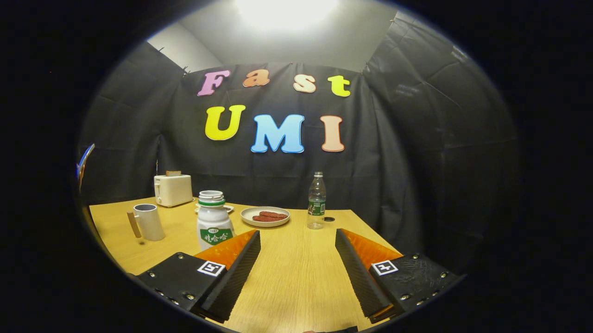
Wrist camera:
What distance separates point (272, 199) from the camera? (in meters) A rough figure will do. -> 1.03 meters
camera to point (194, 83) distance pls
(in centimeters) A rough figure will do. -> 101 centimeters
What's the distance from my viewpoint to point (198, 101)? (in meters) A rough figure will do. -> 1.02 meters
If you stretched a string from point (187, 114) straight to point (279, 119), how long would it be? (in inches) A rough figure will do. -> 36 inches
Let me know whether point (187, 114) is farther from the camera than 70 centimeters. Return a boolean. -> true
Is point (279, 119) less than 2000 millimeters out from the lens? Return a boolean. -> true
